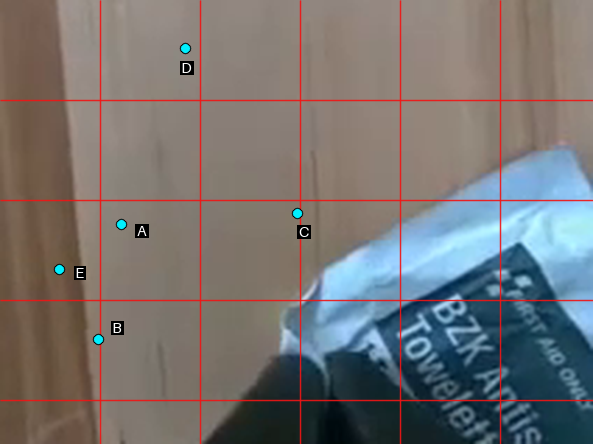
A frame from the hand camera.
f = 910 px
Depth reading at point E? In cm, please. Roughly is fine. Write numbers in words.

Eight centimetres

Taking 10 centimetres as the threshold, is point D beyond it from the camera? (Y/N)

N

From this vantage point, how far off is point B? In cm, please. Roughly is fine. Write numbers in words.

Eight centimetres

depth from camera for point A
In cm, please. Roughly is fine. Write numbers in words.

Eight centimetres

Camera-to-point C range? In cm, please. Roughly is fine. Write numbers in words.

Eight centimetres

